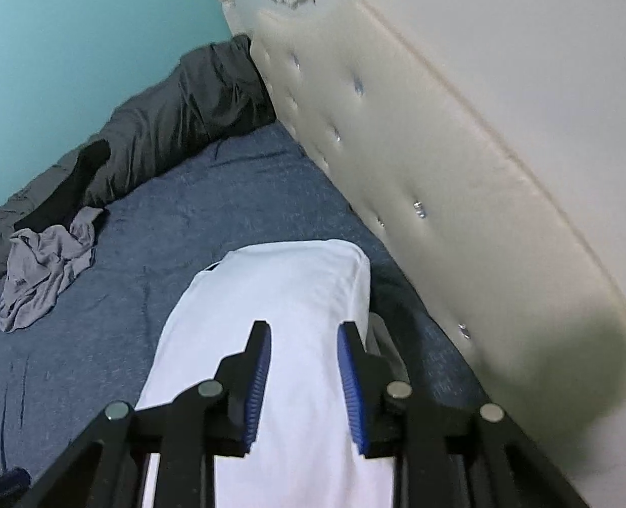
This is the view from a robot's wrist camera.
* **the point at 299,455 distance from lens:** 16.1 cm
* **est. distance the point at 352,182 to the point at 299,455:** 37.0 cm
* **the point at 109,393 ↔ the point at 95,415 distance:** 5.4 cm
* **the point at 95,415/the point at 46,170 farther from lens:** the point at 46,170
